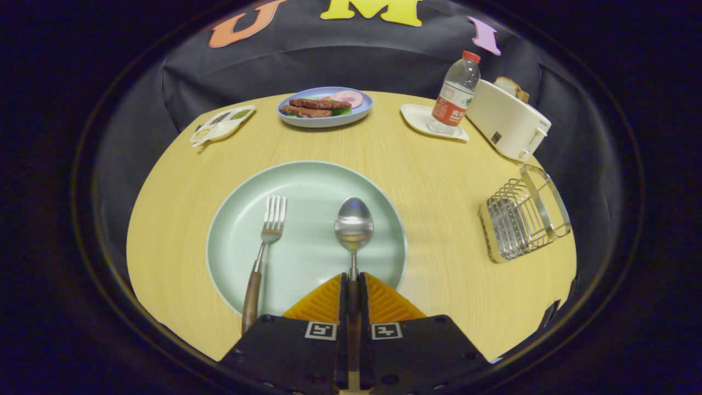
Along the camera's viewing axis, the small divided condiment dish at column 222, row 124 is 29.2 cm out.
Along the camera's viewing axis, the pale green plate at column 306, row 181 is 21.0 cm out.
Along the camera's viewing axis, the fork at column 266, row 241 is 16.6 cm out.
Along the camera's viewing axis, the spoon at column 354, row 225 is 17.0 cm out.
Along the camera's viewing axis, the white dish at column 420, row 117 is 34.1 cm out.
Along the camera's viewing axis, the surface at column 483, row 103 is 28.6 cm out.
